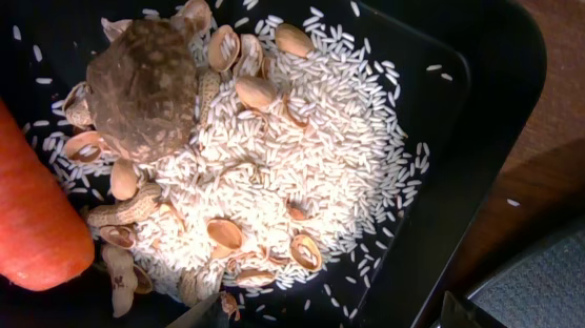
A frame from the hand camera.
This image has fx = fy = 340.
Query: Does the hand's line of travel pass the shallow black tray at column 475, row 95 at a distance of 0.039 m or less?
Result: No
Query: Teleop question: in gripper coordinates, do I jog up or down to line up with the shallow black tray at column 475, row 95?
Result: Up
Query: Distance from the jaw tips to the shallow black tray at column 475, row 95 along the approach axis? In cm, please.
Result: Approx. 8.5 cm
